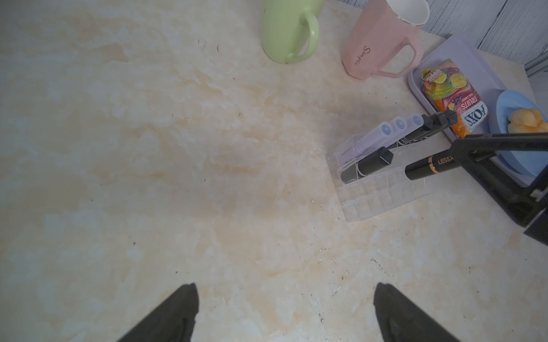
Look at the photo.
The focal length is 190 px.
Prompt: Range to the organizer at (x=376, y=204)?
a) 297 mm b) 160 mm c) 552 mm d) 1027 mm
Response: a)

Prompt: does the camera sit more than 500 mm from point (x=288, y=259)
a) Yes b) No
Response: b)

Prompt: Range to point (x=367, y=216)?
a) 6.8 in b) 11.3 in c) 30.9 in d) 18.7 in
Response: b)

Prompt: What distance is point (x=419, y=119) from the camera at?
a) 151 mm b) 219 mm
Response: b)

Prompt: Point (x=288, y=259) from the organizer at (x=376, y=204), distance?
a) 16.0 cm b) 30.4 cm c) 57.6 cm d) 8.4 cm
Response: a)

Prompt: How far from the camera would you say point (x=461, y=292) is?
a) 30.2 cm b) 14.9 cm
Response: a)

